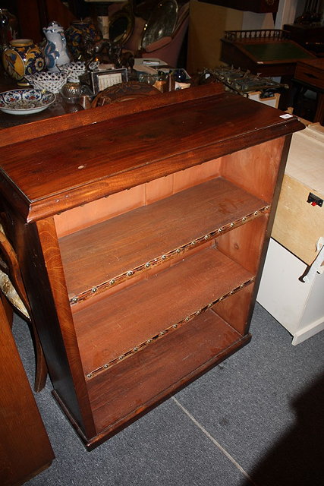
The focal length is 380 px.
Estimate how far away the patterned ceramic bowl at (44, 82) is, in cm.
164.3
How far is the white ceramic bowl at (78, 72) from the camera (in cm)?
177.2
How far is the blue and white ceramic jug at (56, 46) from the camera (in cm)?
176.1
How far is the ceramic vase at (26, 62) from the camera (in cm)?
167.3
